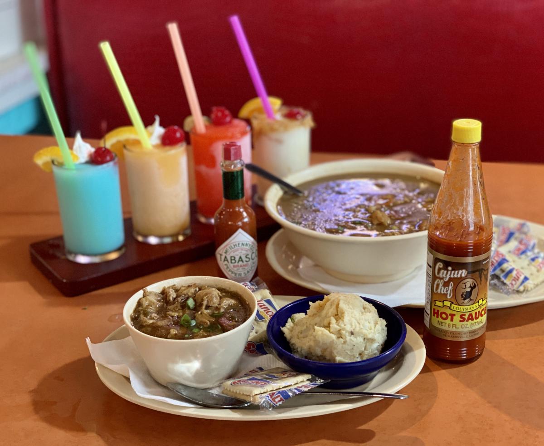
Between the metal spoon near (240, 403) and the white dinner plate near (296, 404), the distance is 41 mm.
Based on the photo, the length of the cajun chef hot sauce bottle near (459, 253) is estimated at 187 mm.
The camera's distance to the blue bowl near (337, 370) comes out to 753 mm.
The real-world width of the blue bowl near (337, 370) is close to 97 mm.
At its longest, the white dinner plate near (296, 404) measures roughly 230 mm.
